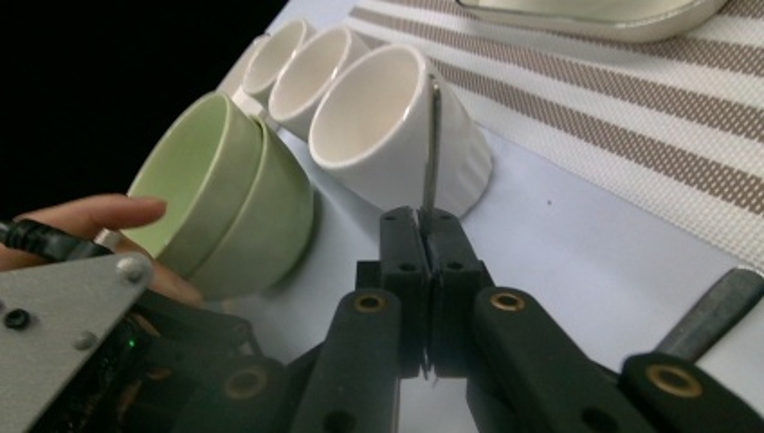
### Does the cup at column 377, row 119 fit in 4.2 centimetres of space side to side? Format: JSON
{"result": false}

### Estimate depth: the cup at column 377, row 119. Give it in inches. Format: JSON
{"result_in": 7.7}

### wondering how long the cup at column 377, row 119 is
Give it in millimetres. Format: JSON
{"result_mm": 86}

